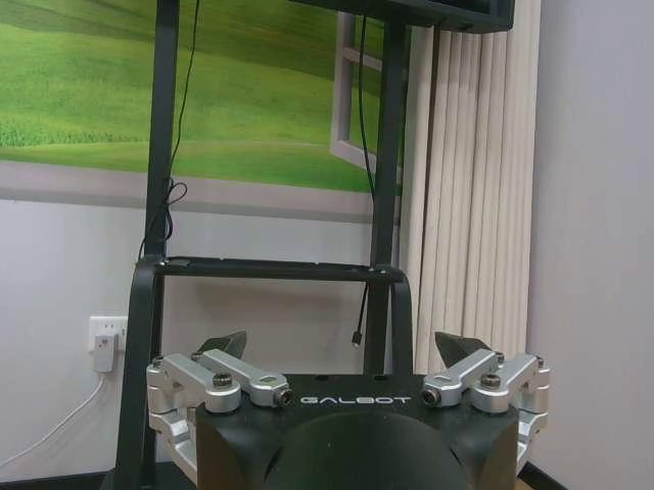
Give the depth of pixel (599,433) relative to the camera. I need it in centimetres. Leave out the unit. 91.9
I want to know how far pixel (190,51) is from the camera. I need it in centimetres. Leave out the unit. 94.5
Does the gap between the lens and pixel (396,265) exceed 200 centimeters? No.
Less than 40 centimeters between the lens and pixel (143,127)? No.
